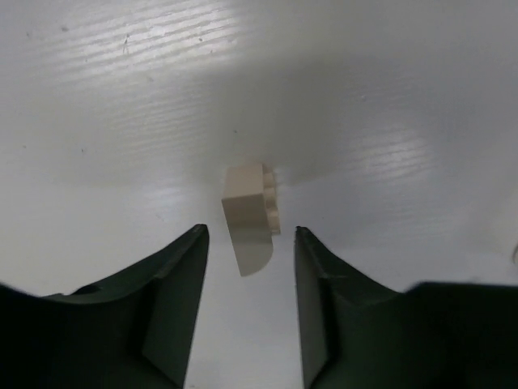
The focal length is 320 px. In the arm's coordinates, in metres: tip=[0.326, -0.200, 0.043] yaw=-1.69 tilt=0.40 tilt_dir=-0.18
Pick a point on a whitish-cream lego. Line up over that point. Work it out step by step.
Whitish-cream lego: pixel (249, 209)
Spot straight below the gripper: (246, 232)
Gap right in the image ≈ 0.001 m
Gap up in the image ≈ 0.013 m
Image right, in the arm's axes = (cos(yaw), sin(yaw)) = (cos(-1.69), sin(-1.69)) = (-0.119, -0.993)
Image up, in the arm's axes = (-sin(yaw), cos(yaw)) = (0.993, -0.119)
Move = gap right * image right + gap up * image up = 0.001 * (-0.119, -0.993) + 0.013 * (0.993, -0.119) = (0.013, -0.003) m
Target = tip + move = (0.326, -0.200) + (0.013, -0.003) = (0.339, -0.203) m
Length of the move = sqrt(0.013^2 + (-0.003)^2) = 0.013 m
Lined up before moving (within 0.02 m)? 0.013 < 0.02, so yes
